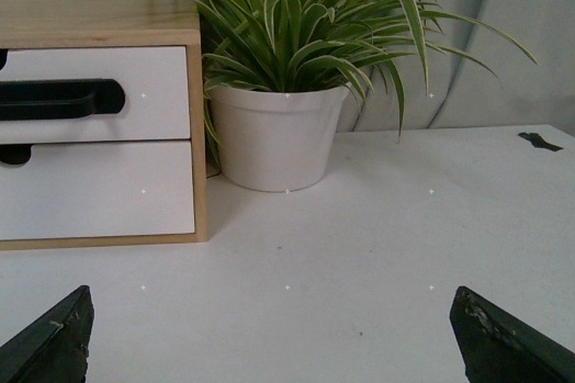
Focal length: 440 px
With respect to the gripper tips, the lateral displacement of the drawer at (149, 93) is 73 millimeters left.
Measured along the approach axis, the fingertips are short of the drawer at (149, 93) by 281 millimeters.
